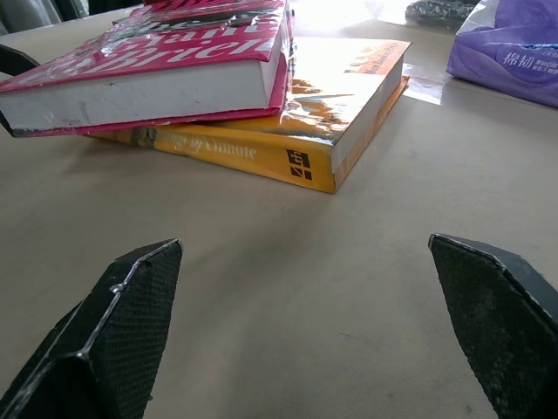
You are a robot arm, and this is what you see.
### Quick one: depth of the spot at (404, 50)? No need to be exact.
24cm

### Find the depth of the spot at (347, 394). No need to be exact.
11cm

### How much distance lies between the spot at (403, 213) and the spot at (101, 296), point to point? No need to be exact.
14cm

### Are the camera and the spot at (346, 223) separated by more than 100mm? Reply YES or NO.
YES

